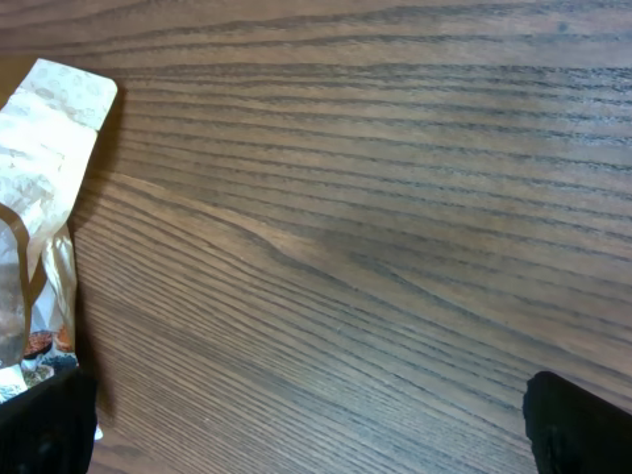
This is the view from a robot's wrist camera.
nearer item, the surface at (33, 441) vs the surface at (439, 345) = The surface at (33, 441)
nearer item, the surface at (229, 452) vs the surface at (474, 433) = The surface at (474, 433)
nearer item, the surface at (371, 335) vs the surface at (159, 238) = The surface at (371, 335)
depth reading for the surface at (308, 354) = 0.204 metres
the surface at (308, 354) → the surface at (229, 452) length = 0.081 metres
